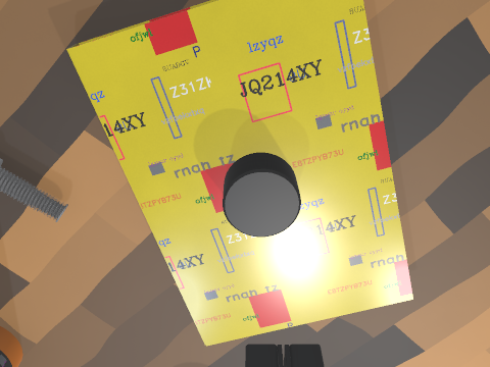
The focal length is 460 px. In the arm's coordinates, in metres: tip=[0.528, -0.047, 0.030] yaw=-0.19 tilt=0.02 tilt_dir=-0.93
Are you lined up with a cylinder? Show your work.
Cylinder: at (260, 195)
Spot straight below the gripper: (266, 204)
Gap right in the picture ≈ -0.003 m
Gap up in the picture ≈ 0.005 m
Picture right, in the arm's axes = (cos(yaw), sin(yaw)) = (cos(-0.19), sin(-0.19)) = (0.982, -0.189)
Picture up, in the arm's axes = (-sin(yaw), cos(yaw)) = (0.189, 0.982)
Move = gap right × picture right + gap up × picture up = -0.003 × (0.982, -0.189) + 0.005 × (0.189, 0.982) = (-0.002, 0.005) m
Target = tip + move = (0.528, -0.047) + (-0.002, 0.005) = (0.526, -0.042) m
Length of the move = √((-0.002)² + 0.005²) = 0.005 m
Lined up (within 0.02 m)? 0.005 < 0.02, so yes
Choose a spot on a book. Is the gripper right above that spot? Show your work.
Book: at (237, 107)
Spot straight below the gripper: (266, 204)
Gap right in the picture ≈ -0.013 m
Gap up in the picture ≈ 0.041 m
Picture right, in the arm's axes = (cos(yaw), sin(yaw)) = (cos(-0.19), sin(-0.19)) = (0.982, -0.189)
Picture up, in the arm's axes = (-sin(yaw), cos(yaw)) = (0.189, 0.982)
Move = gap right × picture right + gap up × picture up = -0.013 × (0.982, -0.189) + 0.041 × (0.189, 0.982) = (-0.005, 0.043) m
Target = tip + move = (0.528, -0.047) + (-0.005, 0.043) = (0.523, -0.004) m
Length of the move = √((-0.005)² + 0.043²) = 0.043 m
Lined up (within 0.02 m)? 0.043 ≥ 0.02, so no
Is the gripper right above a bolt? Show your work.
Bolt: at (10, 185)
Spot straight below the gripper: (266, 204)
Gap right in the picture ≈ -0.135 m
Gap up in the picture ≈ 0.001 m
Picture right, in the arm's axes = (cos(yaw), sin(yaw)) = (cos(-0.19), sin(-0.19)) = (0.982, -0.189)
Picture up, in the arm's axes = (-sin(yaw), cos(yaw)) = (0.189, 0.982)
Move = gap right × picture right + gap up × picture up = -0.135 × (0.982, -0.189) + 0.001 × (0.189, 0.982) = (-0.132, 0.026) m
Target = tip + move = (0.528, -0.047) + (-0.132, 0.026) = (0.396, -0.021) m
Length of the move = √((-0.132)² + 0.026²) = 0.135 m
Lined up (within 0.02 m)? 0.135 ≥ 0.02, so no
